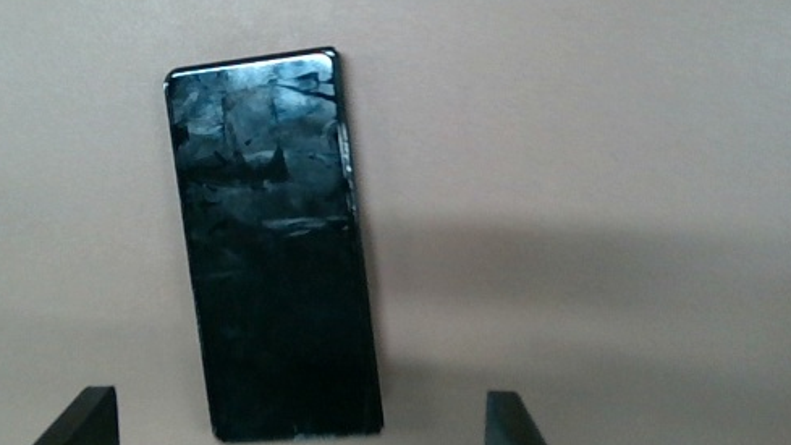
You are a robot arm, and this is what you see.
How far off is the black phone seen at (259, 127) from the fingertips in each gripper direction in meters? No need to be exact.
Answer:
Left by 0.02 m, up by 0.07 m, forward by 0.09 m
